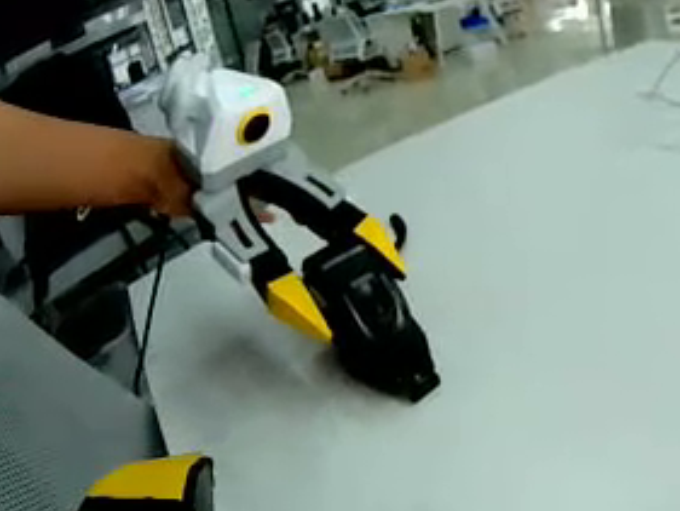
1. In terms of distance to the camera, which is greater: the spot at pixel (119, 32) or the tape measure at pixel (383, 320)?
The spot at pixel (119, 32).
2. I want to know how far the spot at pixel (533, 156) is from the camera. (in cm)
55.5 cm.
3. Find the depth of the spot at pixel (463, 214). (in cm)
49.0 cm.
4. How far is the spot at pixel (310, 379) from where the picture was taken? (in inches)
14.1 in.
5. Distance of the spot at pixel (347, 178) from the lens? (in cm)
68.3 cm.
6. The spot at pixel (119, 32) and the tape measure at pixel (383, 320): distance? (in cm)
214.8 cm.
